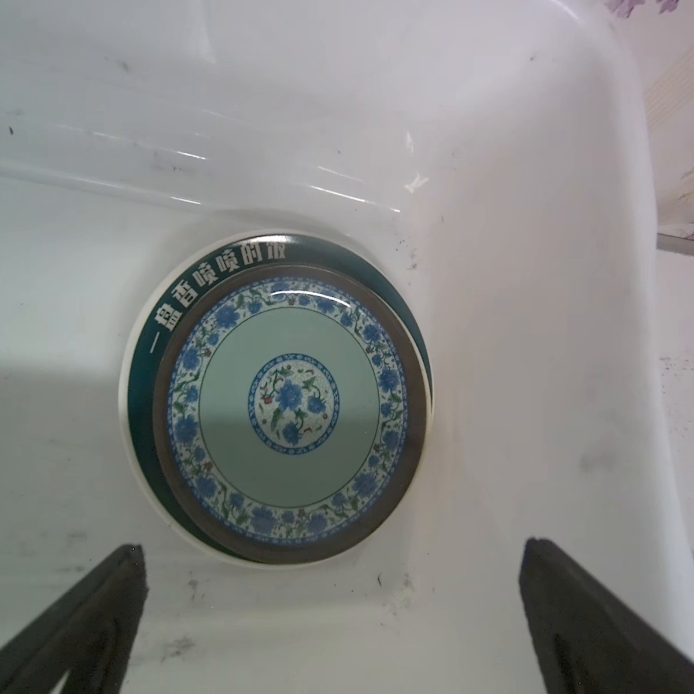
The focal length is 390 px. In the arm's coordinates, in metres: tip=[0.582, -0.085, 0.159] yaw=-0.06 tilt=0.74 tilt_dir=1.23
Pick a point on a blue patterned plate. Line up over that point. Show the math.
Blue patterned plate: at (291, 408)
Spot straight below the gripper: (275, 499)
Gap right in the picture ≈ 0.008 m
Gap up in the picture ≈ 0.046 m
Picture right, in the arm's axes = (cos(yaw), sin(yaw)) = (cos(-0.06), sin(-0.06)) = (0.998, -0.060)
Picture up, in the arm's axes = (-sin(yaw), cos(yaw)) = (0.060, 0.998)
Move = gap right × picture right + gap up × picture up = 0.008 × (0.998, -0.060) + 0.046 × (0.060, 0.998) = (0.011, 0.045) m
New position = tip + move = (0.582, -0.085) + (0.011, 0.045) = (0.593, -0.040) m
Distance to move = √(0.011² + 0.045²) = 0.046 m
Lined up before the move (within 0.02 m)? 0.046 ≥ 0.02, so no
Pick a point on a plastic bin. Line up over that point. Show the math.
Plastic bin: at (510, 180)
Spot straight below the gripper: (275, 499)
Gap right in the picture ≈ 0.110 m
Gap up in the picture ≈ 0.152 m
Picture right, in the arm's axes = (cos(yaw), sin(yaw)) = (cos(-0.06), sin(-0.06)) = (0.998, -0.060)
Picture up, in the arm's axes = (-sin(yaw), cos(yaw)) = (0.060, 0.998)
Move = gap right × picture right + gap up × picture up = 0.110 × (0.998, -0.060) + 0.152 × (0.060, 0.998) = (0.119, 0.145) m
New position = tip + move = (0.582, -0.085) + (0.119, 0.145) = (0.701, 0.060) m
Distance to move = √(0.119² + 0.145²) = 0.188 m
Lined up before the move (within 0.02 m)? 0.188 ≥ 0.02, so no
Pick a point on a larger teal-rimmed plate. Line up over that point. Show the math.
Larger teal-rimmed plate: at (150, 336)
Spot straight below the gripper: (275, 499)
Gap right in the picture ≈ -0.070 m
Gap up in the picture ≈ 0.080 m
Picture right, in the arm's axes = (cos(yaw), sin(yaw)) = (cos(-0.06), sin(-0.06)) = (0.998, -0.060)
Picture up, in the arm's axes = (-sin(yaw), cos(yaw)) = (0.060, 0.998)
Move = gap right × picture right + gap up × picture up = -0.070 × (0.998, -0.060) + 0.080 × (0.060, 0.998) = (-0.065, 0.084) m
New position = tip + move = (0.582, -0.085) + (-0.065, 0.084) = (0.517, -0.001) m
Distance to move = √((-0.065)² + 0.084²) = 0.106 m
Lined up before the move (within 0.02 m)? 0.106 ≥ 0.02, so no
